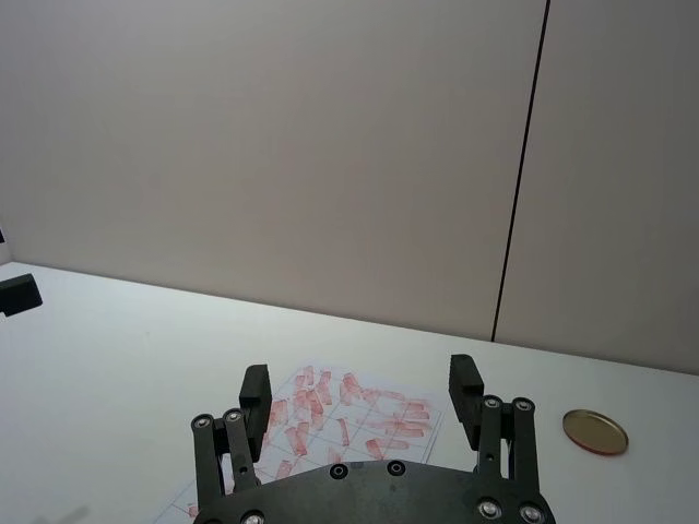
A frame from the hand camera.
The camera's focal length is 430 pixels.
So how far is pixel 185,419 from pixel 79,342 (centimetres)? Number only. 26.8
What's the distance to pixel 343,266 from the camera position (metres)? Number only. 0.695
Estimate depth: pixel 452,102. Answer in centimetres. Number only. 55.4
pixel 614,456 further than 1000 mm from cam no
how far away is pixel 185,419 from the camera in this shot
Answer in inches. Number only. 19.5
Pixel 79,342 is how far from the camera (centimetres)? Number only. 64.2
